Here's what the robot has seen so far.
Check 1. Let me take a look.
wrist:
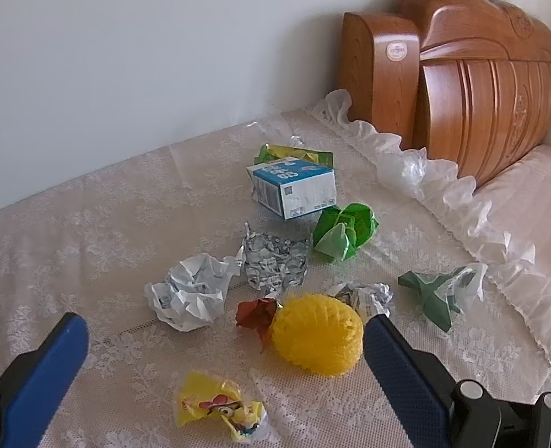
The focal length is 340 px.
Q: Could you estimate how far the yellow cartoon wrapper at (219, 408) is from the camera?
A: The yellow cartoon wrapper at (219, 408) has a depth from the camera of 22.1 centimetres.
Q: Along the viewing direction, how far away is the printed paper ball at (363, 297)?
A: The printed paper ball at (363, 297) appears at a camera distance of 27.7 centimetres.
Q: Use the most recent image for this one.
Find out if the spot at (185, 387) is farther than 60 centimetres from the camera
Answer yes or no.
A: no
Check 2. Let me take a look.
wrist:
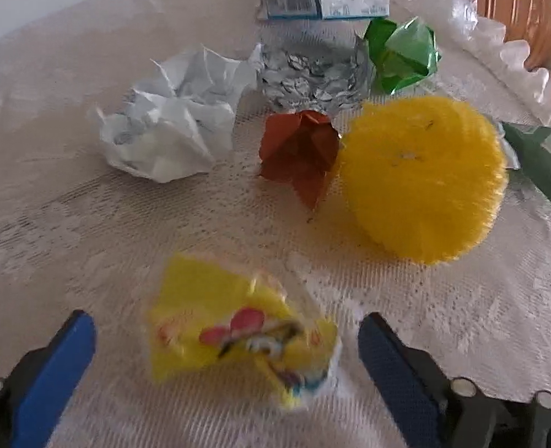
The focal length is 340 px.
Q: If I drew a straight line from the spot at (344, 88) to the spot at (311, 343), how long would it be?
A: As the crow flies, the spot at (344, 88) to the spot at (311, 343) is 16.7 centimetres.
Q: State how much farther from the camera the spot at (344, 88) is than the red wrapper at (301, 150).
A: Seen from the camera, the spot at (344, 88) lies further off than the red wrapper at (301, 150) by about 4.7 centimetres.
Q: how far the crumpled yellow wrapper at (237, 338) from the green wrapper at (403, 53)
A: The Euclidean distance from the crumpled yellow wrapper at (237, 338) to the green wrapper at (403, 53) measures 16.4 centimetres.
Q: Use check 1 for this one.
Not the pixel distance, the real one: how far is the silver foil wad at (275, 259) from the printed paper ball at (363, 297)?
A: In the real scene, the silver foil wad at (275, 259) and the printed paper ball at (363, 297) are separated by 11.3 centimetres, point to point.
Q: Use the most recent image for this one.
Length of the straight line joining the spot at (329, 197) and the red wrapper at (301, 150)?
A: Going straight from the spot at (329, 197) to the red wrapper at (301, 150) covers 2.9 centimetres.
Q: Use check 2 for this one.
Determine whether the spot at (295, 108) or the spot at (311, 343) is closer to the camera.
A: Out of the spot at (295, 108) and the spot at (311, 343), closest to the camera is the spot at (311, 343).
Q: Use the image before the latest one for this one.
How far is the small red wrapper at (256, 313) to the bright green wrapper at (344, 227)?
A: Measured point to point, the small red wrapper at (256, 313) and the bright green wrapper at (344, 227) are 11.1 centimetres apart.
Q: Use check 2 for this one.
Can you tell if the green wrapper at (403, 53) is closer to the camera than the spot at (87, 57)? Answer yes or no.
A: yes
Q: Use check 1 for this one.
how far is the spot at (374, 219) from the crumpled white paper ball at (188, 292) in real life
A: The 3D distance between the crumpled white paper ball at (188, 292) and the spot at (374, 219) comes to 22.1 centimetres.
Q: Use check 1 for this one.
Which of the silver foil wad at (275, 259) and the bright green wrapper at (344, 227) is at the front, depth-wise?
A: Comparing the silver foil wad at (275, 259) with the bright green wrapper at (344, 227), the nearer to the camera is the bright green wrapper.
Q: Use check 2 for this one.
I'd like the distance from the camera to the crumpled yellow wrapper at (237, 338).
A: The crumpled yellow wrapper at (237, 338) sits 10.4 centimetres from the camera.
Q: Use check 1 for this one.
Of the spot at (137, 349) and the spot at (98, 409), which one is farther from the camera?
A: For the spot at (98, 409) versus the spot at (137, 349), the deeper object is the spot at (137, 349).
